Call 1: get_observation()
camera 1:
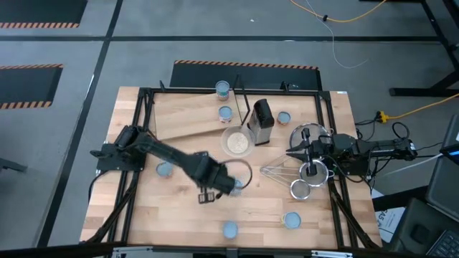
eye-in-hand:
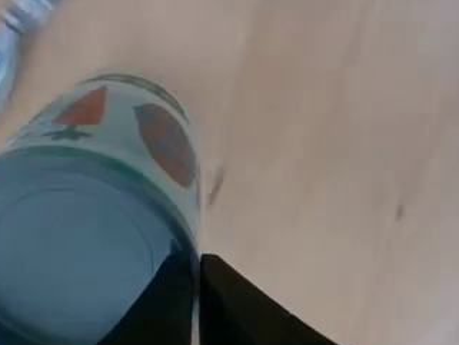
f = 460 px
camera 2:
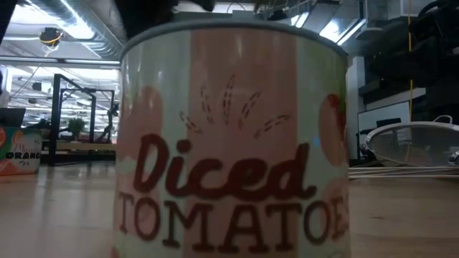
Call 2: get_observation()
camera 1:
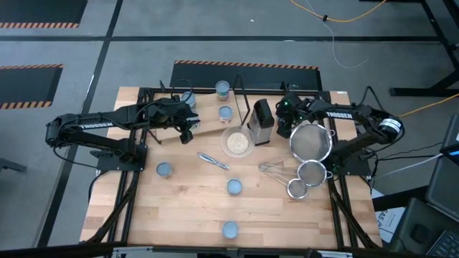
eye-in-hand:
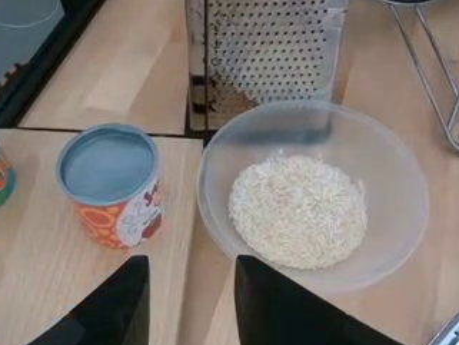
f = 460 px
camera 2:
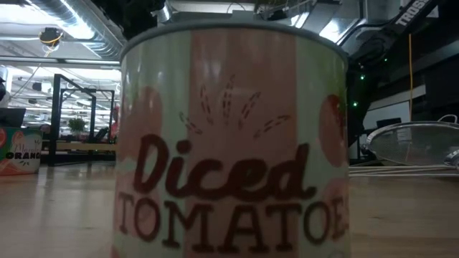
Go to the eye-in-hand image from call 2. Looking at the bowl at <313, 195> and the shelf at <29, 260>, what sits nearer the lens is the shelf.
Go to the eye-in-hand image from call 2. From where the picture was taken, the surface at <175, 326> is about 27.9 cm away.
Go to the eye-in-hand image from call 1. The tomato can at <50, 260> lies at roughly 11.2 cm from the camera.
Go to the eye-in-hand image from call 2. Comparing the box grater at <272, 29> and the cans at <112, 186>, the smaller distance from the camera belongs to the cans.
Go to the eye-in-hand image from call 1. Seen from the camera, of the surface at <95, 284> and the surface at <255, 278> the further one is the surface at <255, 278>.
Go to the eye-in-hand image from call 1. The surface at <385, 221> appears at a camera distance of 24.2 cm.
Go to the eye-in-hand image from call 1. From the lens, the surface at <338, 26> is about 21.3 cm away.
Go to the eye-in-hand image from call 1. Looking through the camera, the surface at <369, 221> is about 24.1 cm away.
